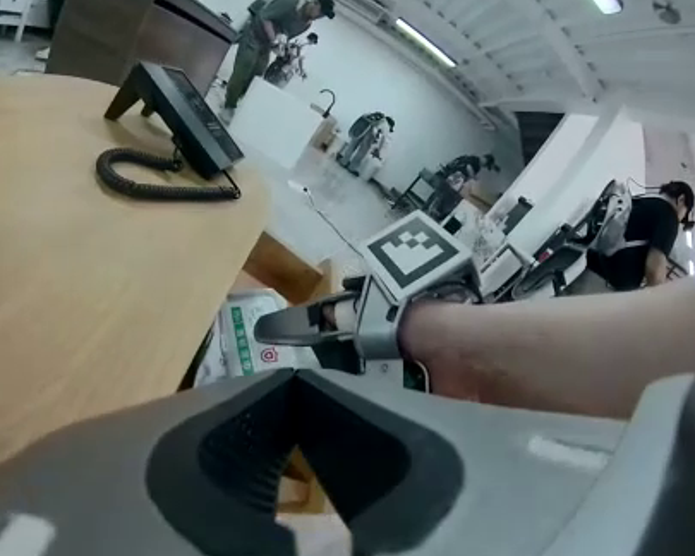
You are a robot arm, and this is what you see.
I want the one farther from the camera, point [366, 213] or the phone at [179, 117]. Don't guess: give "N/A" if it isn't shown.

point [366, 213]

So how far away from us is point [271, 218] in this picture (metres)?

1.34 metres

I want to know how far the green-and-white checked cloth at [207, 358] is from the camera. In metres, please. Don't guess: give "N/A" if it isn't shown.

N/A

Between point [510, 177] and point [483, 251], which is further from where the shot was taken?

point [510, 177]

